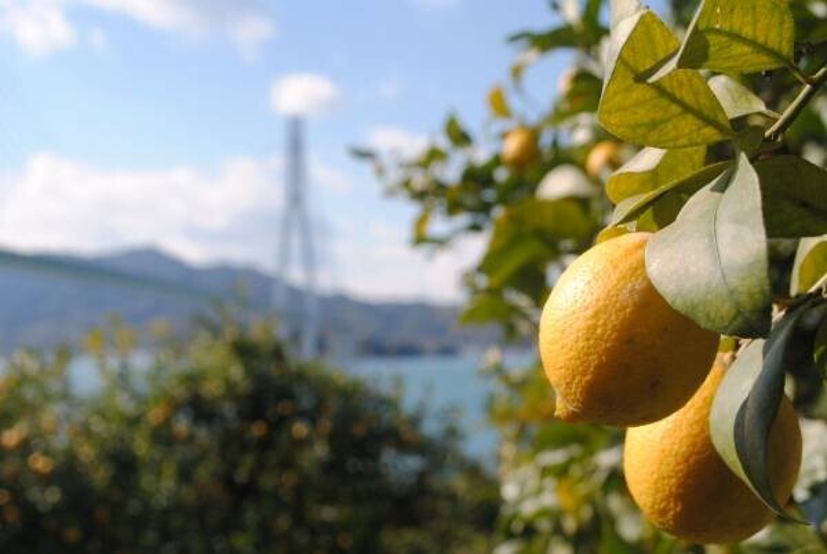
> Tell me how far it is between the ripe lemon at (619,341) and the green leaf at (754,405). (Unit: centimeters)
5.8 cm
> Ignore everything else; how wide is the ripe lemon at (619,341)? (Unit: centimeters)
6.5 cm
